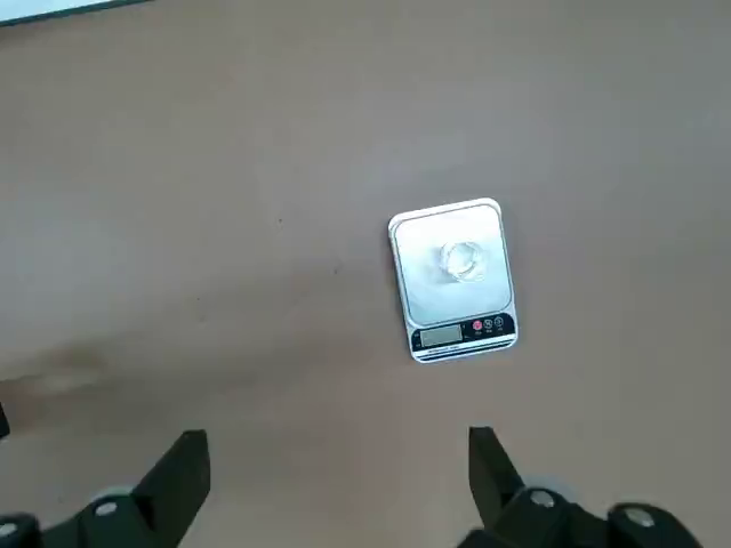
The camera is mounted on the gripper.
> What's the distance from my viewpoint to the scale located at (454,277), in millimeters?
568 mm.
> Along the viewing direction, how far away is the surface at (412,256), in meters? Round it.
0.56 m.
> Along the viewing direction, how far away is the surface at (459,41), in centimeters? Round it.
57 cm.
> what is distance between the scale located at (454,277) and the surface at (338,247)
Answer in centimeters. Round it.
16 cm.
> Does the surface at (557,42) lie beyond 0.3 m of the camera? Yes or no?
Yes.
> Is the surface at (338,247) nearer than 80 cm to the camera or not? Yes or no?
Yes.
